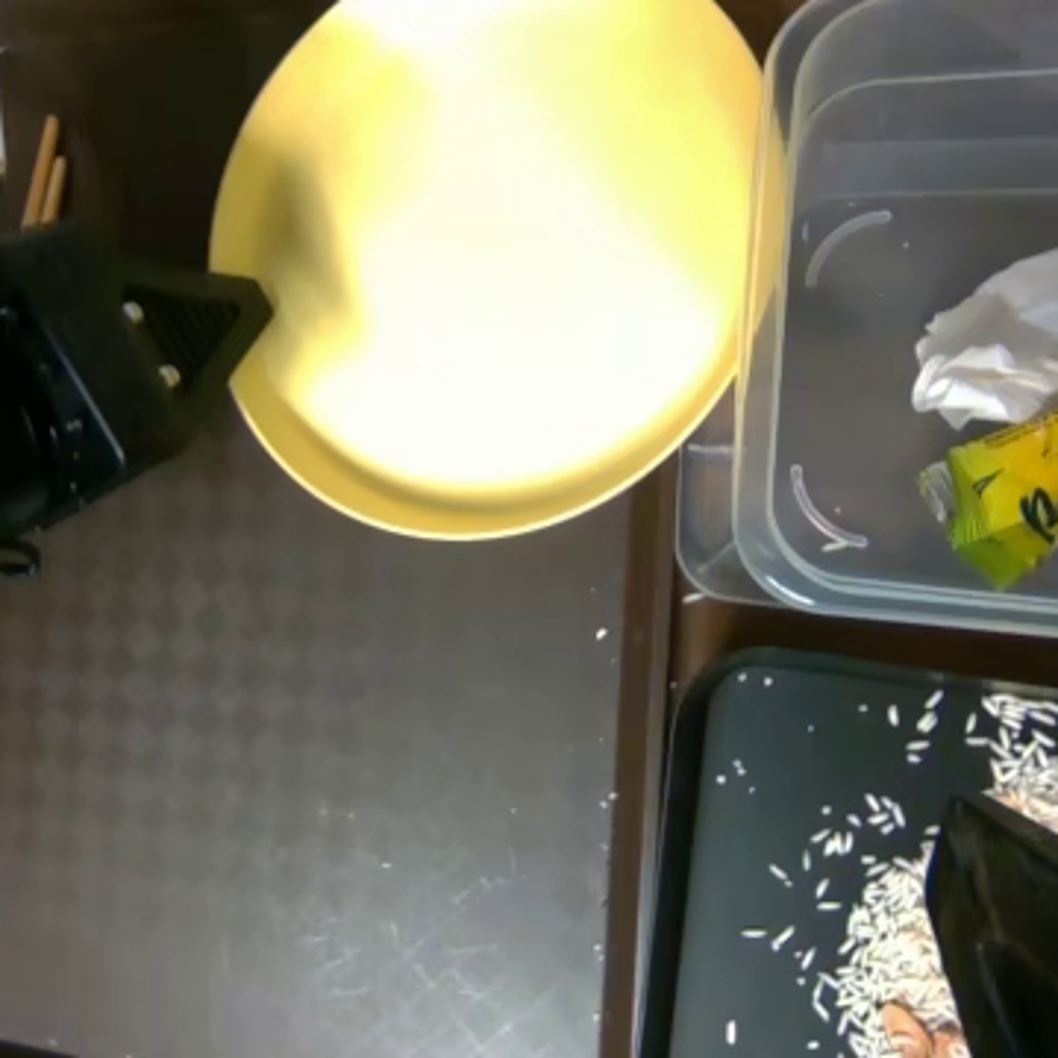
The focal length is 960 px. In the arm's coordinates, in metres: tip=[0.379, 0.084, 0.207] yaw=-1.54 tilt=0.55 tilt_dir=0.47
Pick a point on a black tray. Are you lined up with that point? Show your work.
Black tray: pixel (771, 718)
Spot straight below the gripper: (621, 678)
Error right in the image ≈ 0.046 m
Error up in the image ≈ -0.010 m
Image right, in the arm's axes = (cos(yaw), sin(yaw)) = (cos(-1.54), sin(-1.54)) = (0.031, -1.000)
Image up, in the arm's axes = (-sin(yaw), cos(yaw)) = (1.000, 0.031)
Move = error right × image right + error up × image up = 0.046 × (0.031, -1.000) + (-0.010) × (1.000, 0.031) = (-0.009, -0.046) m
Goal = tip + move = (0.379, 0.084) + (-0.009, -0.046) = (0.370, 0.038) m
Length of the move = √((-0.009)² + (-0.046)²) = 0.047 m
Lined up (within 0.02 m)? 0.047 ≥ 0.02, so no
